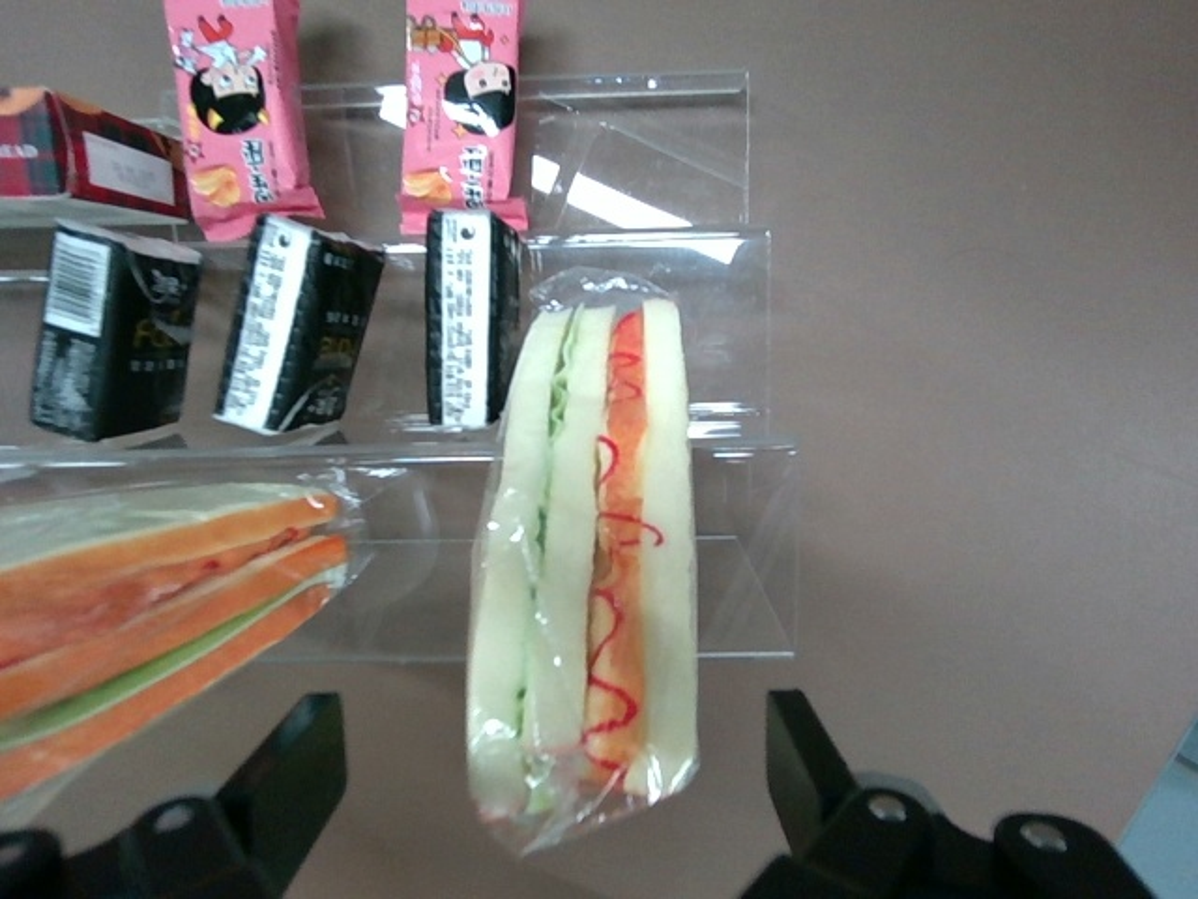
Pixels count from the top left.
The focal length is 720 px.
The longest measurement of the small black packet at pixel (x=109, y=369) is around 0.074m.
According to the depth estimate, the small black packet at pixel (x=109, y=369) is 0.255m from the camera.
